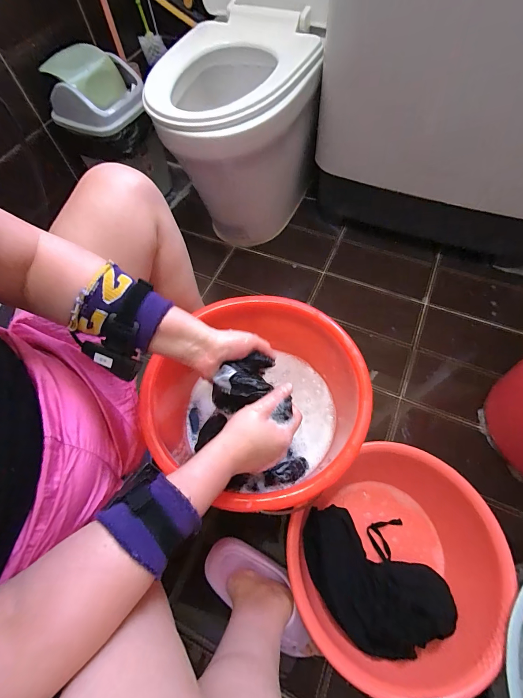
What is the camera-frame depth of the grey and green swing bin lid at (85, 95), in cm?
88.5
